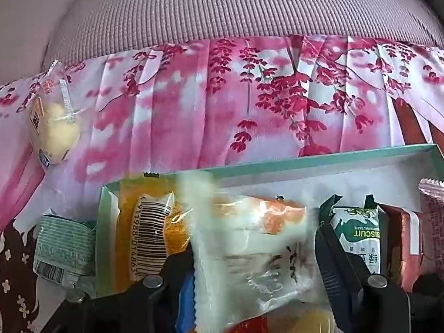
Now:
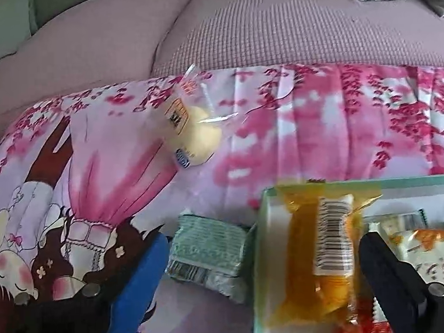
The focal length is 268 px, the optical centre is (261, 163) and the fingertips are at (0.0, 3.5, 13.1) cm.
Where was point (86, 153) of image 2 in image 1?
out of view
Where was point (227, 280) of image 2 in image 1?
[77, 279]
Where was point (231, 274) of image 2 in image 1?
[79, 273]
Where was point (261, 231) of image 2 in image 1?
[102, 229]
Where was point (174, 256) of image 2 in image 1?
[39, 257]
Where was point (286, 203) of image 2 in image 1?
[119, 198]
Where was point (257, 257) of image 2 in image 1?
[97, 256]
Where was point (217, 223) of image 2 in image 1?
[68, 222]
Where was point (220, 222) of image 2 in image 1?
[71, 221]
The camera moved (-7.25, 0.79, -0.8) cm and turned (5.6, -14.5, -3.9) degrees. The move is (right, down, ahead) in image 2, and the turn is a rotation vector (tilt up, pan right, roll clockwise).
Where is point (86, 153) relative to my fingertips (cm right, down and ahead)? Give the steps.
In image 1: out of view, so can't triangulate
Depth by eye ≈ 27.1 cm
Right of the camera ≈ -21.0 cm
Down from the camera ≈ -1.2 cm
Offset = (right, down, depth) − fingertips = (-21.0, -1.2, 27.1) − (0.0, 3.5, 13.1) = (-21.0, -4.7, 14.0) cm
Between the fingers? no
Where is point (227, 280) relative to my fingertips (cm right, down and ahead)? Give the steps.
In image 1: (77, 279)
Lens distortion: too large to triangulate
Depth by eye ≈ 17.1 cm
Right of the camera ≈ -2.4 cm
Down from the camera ≈ 8.1 cm
Offset = (right, down, depth) − fingertips = (-2.4, 8.1, 17.1) − (0.0, 3.5, 13.1) = (-2.4, 4.6, 4.0) cm
Between the fingers? no
